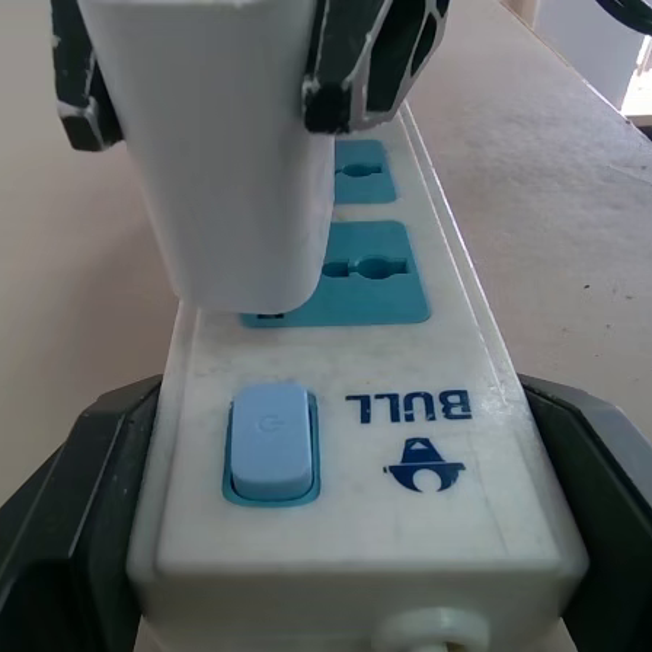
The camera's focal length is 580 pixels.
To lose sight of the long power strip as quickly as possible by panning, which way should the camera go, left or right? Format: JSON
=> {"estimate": "left"}
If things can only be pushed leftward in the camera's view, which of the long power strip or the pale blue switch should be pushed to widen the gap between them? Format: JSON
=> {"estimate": "the pale blue switch"}
